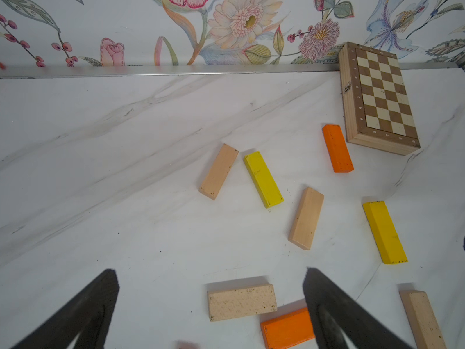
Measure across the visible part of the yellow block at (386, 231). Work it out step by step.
Real size: about 3.6 cm
Edges: (374, 236), (395, 229)
Size in pixels = sqrt((395 - 374)^2 + (236 - 229)^2) = 22 px
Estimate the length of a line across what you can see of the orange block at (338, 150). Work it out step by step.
Real size: about 9.0 cm
Edges: (330, 124), (345, 172)
Size in pixels = sqrt((345 - 330)^2 + (172 - 124)^2) = 50 px
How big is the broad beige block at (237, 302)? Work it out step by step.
Real size: about 8.8 cm
Edges: (208, 307), (275, 297)
Size in pixels = sqrt((275 - 208)^2 + (307 - 297)^2) = 68 px
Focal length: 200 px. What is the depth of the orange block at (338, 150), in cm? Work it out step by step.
Depth = focal length * real size / size in pixels = 200 * 9.0 / 50 = 36.0 cm
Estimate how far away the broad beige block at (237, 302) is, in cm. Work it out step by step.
Depth = focal length * real size / size in pixels = 200 * 8.8 / 68 = 25.9 cm
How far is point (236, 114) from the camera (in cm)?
37.8
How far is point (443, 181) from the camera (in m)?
0.372
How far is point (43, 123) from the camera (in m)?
0.328
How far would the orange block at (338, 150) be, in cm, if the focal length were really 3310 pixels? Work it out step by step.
Depth = focal length * real size / size in pixels = 3310 * 9.0 / 50 = 595.8 cm
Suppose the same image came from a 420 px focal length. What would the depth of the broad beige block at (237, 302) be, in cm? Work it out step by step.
Depth = focal length * real size / size in pixels = 420 * 8.8 / 68 = 54.4 cm
